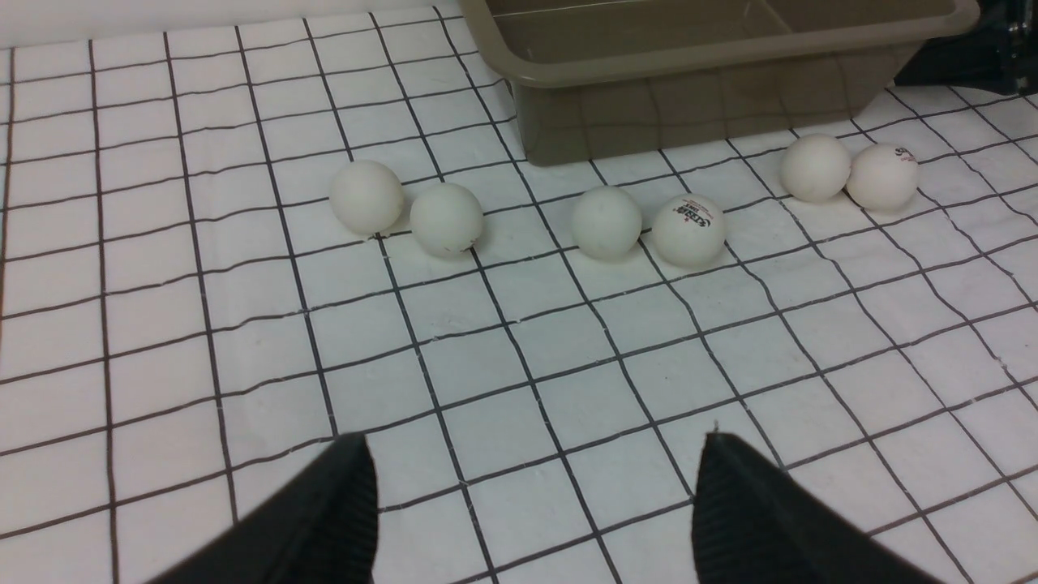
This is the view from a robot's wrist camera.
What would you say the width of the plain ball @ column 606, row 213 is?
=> Approx. 0.039 metres.
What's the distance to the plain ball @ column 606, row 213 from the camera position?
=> Approx. 0.400 metres.
